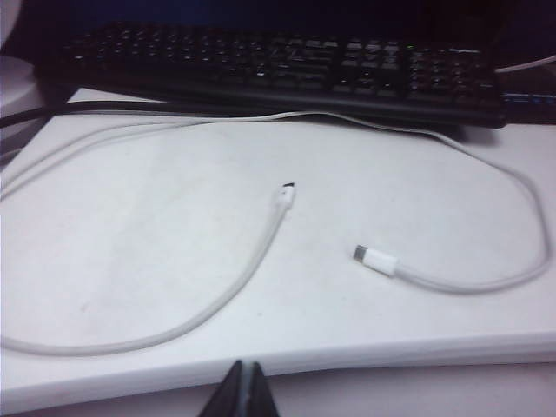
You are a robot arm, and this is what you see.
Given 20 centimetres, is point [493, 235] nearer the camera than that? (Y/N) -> N
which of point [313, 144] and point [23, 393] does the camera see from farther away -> Point [313, 144]
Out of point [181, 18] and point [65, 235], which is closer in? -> Point [65, 235]
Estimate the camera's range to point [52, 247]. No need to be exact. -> Approximately 22 centimetres
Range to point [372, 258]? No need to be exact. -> Approximately 22 centimetres
